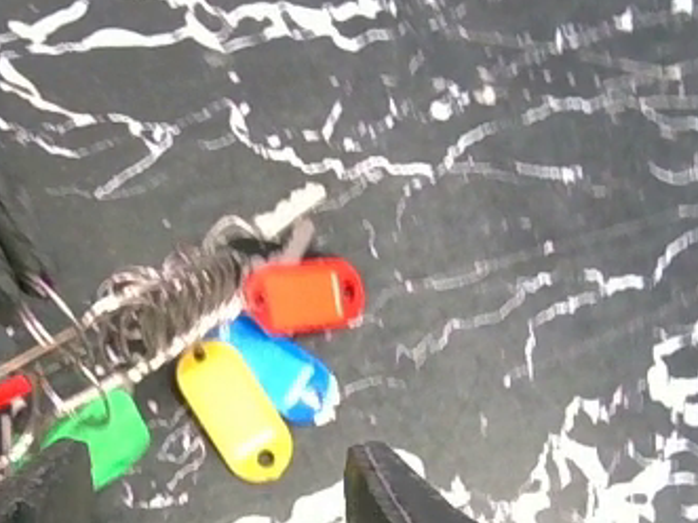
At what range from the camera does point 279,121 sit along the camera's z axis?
352mm

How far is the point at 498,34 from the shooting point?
0.398 metres

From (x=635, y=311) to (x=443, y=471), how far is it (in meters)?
0.102

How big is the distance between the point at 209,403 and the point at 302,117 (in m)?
0.125

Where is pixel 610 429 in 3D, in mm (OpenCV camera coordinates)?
(90, 59, 323)

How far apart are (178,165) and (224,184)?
0.018m

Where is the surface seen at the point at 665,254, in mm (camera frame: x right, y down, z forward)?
(120, -2, 364)

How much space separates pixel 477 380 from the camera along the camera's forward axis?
1.049 ft

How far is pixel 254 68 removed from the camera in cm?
36.1

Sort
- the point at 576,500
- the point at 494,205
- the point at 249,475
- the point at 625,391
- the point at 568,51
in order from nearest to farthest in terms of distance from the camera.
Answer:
the point at 249,475 < the point at 576,500 < the point at 625,391 < the point at 494,205 < the point at 568,51

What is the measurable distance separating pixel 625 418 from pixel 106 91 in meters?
0.222

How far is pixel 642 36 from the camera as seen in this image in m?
0.416

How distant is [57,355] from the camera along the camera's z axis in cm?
17.7

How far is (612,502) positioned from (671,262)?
0.334 feet

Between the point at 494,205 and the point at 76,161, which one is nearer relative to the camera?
the point at 76,161

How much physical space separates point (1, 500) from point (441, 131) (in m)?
0.283

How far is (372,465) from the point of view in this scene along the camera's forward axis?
12.5 centimetres

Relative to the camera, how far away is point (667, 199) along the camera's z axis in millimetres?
378

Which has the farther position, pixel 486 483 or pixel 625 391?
pixel 625 391

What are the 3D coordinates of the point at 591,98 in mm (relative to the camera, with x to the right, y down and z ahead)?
(98, -66, 393)

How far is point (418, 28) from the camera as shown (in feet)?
1.278

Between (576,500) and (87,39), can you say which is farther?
(87,39)

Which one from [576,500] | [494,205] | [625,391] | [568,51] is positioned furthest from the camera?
[568,51]
